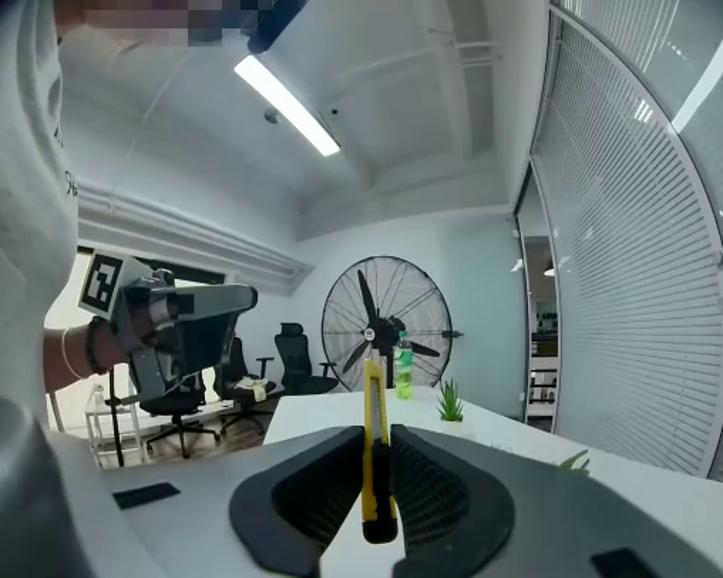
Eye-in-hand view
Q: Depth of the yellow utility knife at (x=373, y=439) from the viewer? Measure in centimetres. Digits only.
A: 9
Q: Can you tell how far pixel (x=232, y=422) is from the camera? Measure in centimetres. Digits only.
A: 190
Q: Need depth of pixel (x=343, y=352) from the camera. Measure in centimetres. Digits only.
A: 122
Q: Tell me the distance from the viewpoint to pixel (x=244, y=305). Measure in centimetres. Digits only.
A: 21
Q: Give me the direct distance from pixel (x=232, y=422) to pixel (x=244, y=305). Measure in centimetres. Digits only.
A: 255
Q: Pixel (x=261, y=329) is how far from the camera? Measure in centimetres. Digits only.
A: 288
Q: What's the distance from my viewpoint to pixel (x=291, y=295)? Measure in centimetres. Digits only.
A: 344
